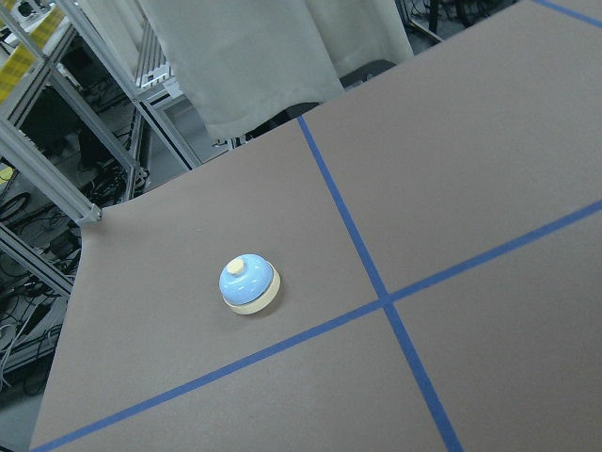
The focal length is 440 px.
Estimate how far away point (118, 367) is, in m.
0.497
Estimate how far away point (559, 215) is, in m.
0.396
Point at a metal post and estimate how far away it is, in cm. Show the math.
Pixel: (20, 151)
Edges: (34, 184), (53, 165)
Span in pixels = √((53 − 34)² + (184 − 165)²) = 27 px
Actual span ≈ 3.8 cm
Distance from the camera = focal length × actual span ÷ span in pixels = 440 × 3.8 ÷ 27 = 61.9 cm
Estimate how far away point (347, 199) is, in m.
0.533
